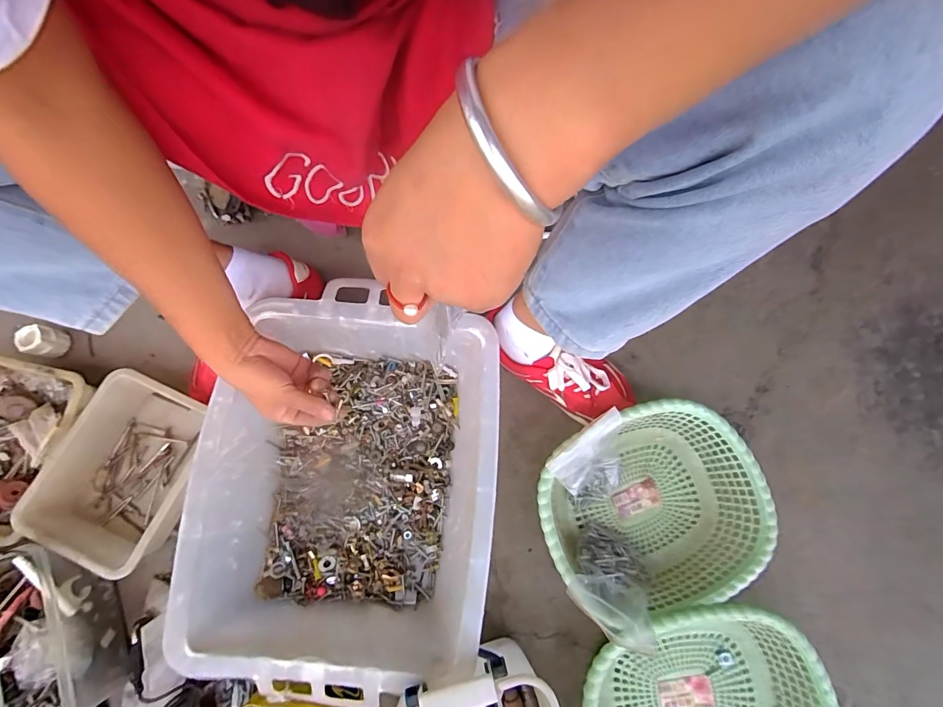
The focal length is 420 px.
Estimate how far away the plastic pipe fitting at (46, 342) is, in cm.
58.0
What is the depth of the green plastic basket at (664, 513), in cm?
53.1
